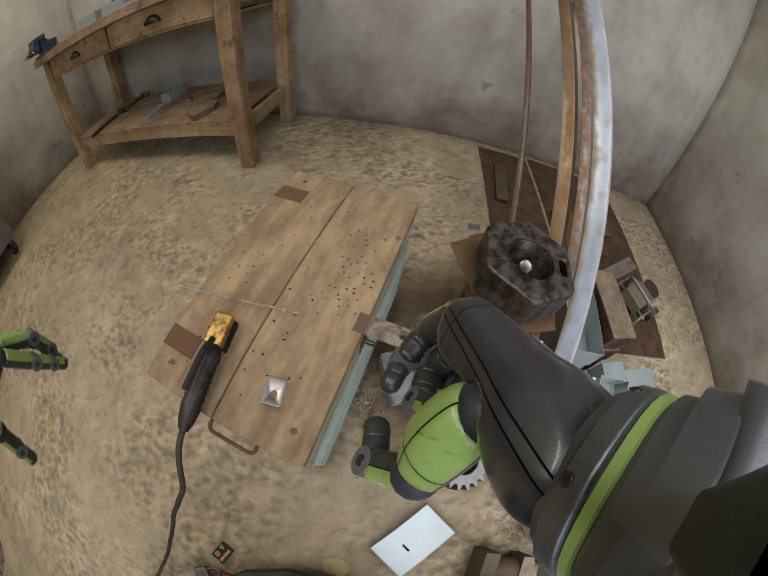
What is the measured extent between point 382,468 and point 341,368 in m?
0.318

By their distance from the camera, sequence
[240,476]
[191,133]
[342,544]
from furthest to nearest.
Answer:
[191,133] > [240,476] > [342,544]

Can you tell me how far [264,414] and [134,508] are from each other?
66.5 cm

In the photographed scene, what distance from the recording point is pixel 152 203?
41.81 inches

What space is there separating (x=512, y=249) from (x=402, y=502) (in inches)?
24.47

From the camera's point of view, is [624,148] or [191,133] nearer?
[191,133]

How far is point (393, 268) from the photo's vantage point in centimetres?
60.2

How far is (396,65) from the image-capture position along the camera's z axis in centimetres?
123.8

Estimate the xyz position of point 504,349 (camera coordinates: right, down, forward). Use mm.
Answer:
(40, 20, 93)

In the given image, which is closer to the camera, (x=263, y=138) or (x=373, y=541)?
(x=373, y=541)

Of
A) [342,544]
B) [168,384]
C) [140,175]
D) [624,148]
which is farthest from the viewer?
[624,148]

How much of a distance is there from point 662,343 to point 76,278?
2.526 meters

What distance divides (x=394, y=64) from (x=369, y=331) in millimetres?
1415

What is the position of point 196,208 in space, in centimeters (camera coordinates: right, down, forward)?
(-77.1, -32.7, 105.7)

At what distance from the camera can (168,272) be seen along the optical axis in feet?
2.889

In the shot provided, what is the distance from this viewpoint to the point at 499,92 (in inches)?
49.49

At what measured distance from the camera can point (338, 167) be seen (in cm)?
125.7

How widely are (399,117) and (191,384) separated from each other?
63.16 inches

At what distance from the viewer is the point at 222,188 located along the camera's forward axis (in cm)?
113.2

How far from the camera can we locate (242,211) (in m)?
1.063

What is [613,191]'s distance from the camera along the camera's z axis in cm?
151.8

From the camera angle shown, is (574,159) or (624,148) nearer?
(574,159)

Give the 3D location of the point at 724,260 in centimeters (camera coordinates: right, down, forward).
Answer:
(176.3, -14.2, 84.7)
